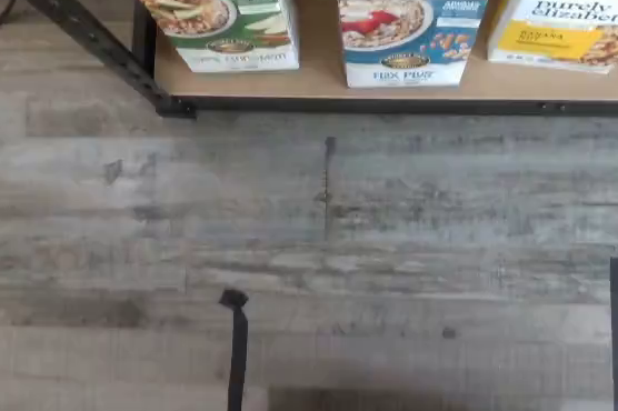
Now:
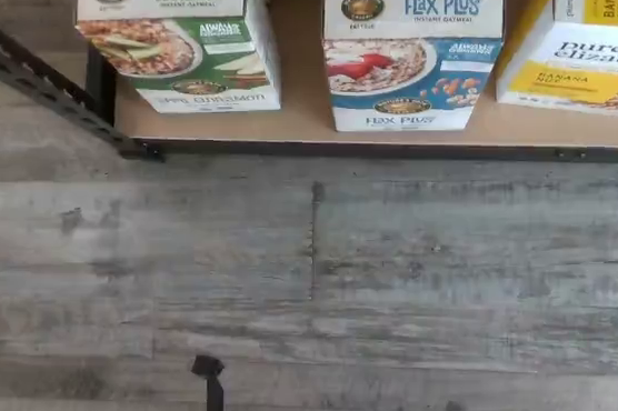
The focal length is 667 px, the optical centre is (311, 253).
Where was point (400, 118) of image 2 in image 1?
[403, 73]
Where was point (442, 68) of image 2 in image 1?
[438, 24]
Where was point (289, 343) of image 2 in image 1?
[305, 278]
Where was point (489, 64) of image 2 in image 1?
[476, 21]
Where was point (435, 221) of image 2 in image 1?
[434, 170]
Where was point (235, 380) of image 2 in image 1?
[257, 311]
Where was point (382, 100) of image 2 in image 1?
[388, 55]
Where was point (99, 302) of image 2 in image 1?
[138, 243]
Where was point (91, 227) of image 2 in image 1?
[131, 177]
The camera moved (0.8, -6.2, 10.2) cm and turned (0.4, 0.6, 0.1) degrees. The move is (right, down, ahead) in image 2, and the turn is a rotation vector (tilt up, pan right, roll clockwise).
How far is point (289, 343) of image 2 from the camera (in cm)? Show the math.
Match in image 1: (305, 278)
Lens distortion: small
Without the rotation = (305, 278) rotated by (-0.4, -0.6, -0.1) degrees = (298, 283)
Parallax in y = 283 - 343 = -60 px
Pixels from centre = 283 - 253 = 30 px
Depth = (focal length · move down - pixels from centre · move ahead) / parallax = (667 · (-6.2) - 30 · 10.2) / (-60) = (-4135.4 - 306) / (-60) = -4441.4 / (-60) = 74.0 cm
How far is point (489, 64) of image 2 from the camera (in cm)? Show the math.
Match in image 1: (476, 21)
Lens distortion: small
Without the rotation = (476, 21) rotated by (-0.4, -0.6, -0.1) degrees = (468, 27)
Parallax in y = 27 - 64 = -37 px
Pixels from centre = 27 - 253 = -226 px
Depth = (focal length · move down - pixels from centre · move ahead) / parallax = (667 · (-6.2) - (-226) · 10.2) / (-37) = (-4135.4 - (-2305.2)) / (-37) = -1830.2 / (-37) = 49.5 cm
